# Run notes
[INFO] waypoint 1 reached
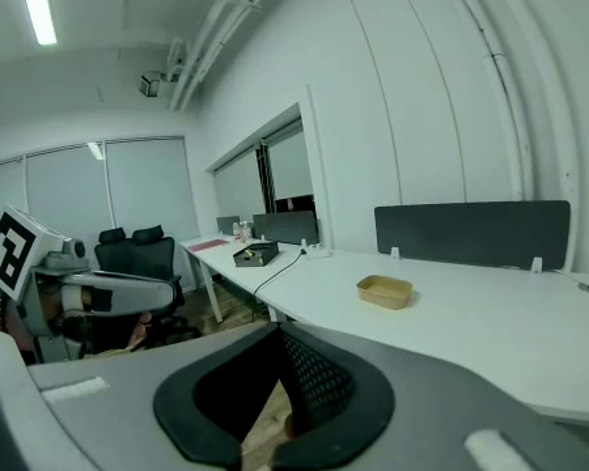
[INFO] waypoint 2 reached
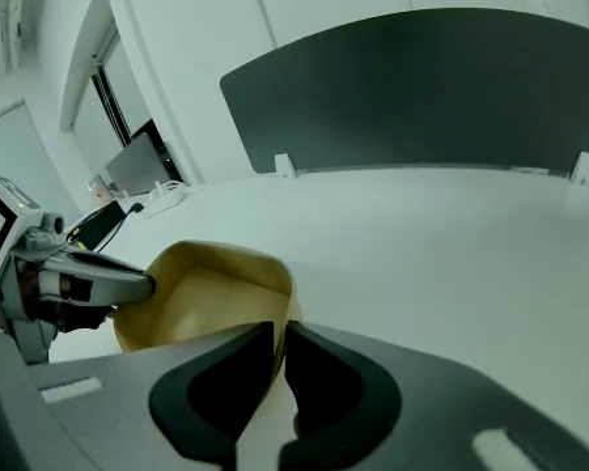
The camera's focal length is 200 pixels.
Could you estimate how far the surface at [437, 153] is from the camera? I'd estimate 0.28 m.
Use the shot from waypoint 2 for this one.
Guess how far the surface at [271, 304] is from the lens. Estimated at 0.16 m.
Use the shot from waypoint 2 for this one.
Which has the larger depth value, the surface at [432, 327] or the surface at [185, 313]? Farther: the surface at [185, 313]
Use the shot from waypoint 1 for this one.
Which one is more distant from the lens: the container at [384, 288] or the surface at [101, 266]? The surface at [101, 266] is further away.
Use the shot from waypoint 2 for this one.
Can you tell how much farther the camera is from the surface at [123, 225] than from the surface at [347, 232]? Roughly 0.31 m farther from the camera.
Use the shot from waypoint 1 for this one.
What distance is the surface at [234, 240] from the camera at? 2.08 m from the camera.
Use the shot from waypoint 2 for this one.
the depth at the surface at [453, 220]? The surface at [453, 220] sits about 0.21 m away.
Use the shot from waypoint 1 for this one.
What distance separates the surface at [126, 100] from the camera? The surface at [126, 100] sits about 1.94 m away.
